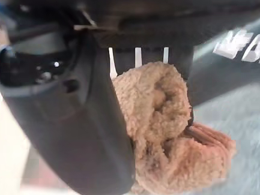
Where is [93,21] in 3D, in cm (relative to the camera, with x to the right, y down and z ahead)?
(-1.1, -2.3, 5.5)

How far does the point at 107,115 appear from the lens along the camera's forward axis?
2.48 inches

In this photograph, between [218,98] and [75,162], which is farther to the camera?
[218,98]

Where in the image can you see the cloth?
(168, 128)

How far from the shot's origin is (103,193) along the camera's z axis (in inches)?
3.18

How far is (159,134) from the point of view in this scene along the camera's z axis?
3.39 inches

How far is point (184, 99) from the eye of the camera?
0.291 ft

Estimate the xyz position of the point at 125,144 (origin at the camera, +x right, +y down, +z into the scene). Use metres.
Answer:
(-0.002, 0.019, 0.075)

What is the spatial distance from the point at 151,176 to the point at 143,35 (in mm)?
63

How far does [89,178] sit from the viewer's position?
2.90 inches

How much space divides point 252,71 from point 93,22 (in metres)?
0.14

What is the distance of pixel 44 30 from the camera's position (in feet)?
0.17

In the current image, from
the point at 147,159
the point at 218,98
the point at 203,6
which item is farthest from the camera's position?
the point at 218,98

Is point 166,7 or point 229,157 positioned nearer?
point 166,7

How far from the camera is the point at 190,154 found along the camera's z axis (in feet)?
0.28

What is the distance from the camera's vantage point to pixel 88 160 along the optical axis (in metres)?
0.07

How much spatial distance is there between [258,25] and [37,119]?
0.691 ft

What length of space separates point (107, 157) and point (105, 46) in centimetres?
4.2
